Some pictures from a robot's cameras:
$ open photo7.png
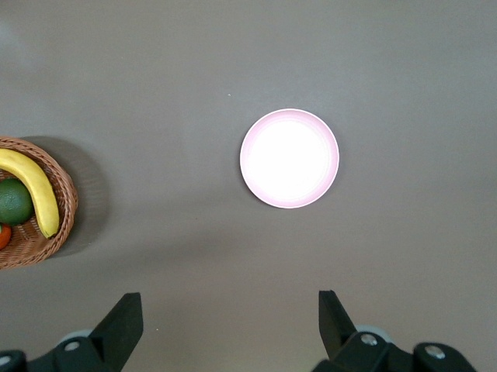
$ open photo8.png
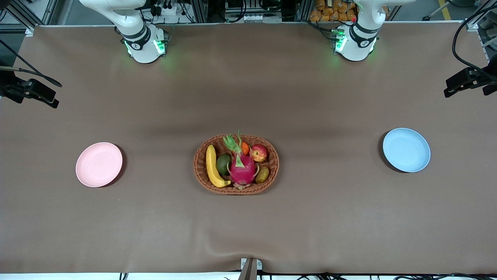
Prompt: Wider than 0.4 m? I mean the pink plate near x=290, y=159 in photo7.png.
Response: no

